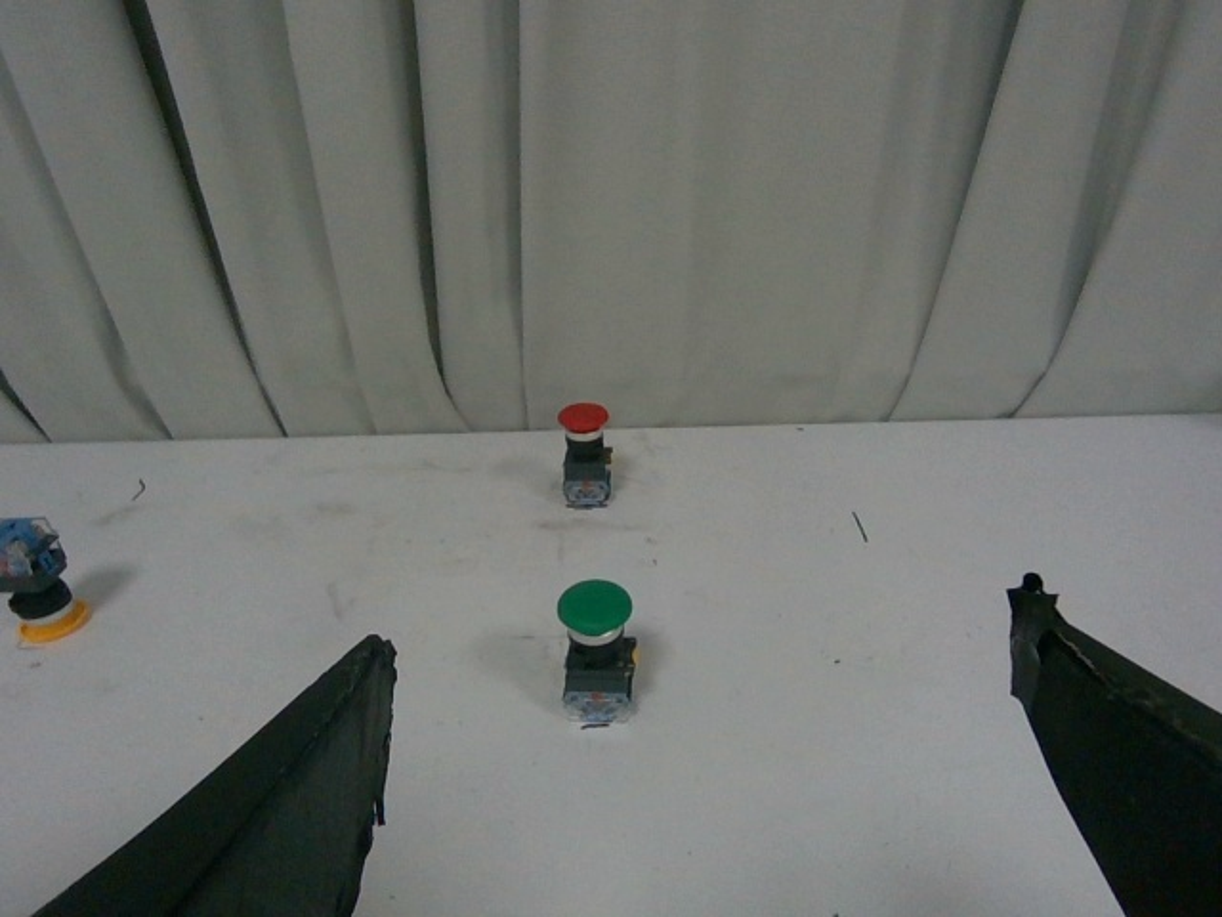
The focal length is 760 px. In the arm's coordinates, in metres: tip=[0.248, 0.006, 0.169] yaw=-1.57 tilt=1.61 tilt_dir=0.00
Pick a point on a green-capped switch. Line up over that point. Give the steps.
Green-capped switch: at (594, 652)
Where the gripper would land: below the picture
Gap right in the picture ≈ -0.022 m
Gap up in the picture ≈ 0.218 m
Picture right, in the arm's axes = (cos(yaw), sin(yaw)) = (cos(-1.57), sin(-1.57)) = (0.001, -1.000)
Picture up, in the arm's axes = (-sin(yaw), cos(yaw)) = (1.000, 0.001)
Move = gap right × picture right + gap up × picture up = -0.022 × (0.001, -1.000) + 0.218 × (1.000, 0.001) = (0.218, 0.022) m
New position = tip + move = (0.248, 0.006) + (0.218, 0.022) = (0.466, 0.028) m
Length of the move = √(0.218² + 0.022²) = 0.219 m
Already lined up (within 0.02 m)? 0.219 ≥ 0.02, so no
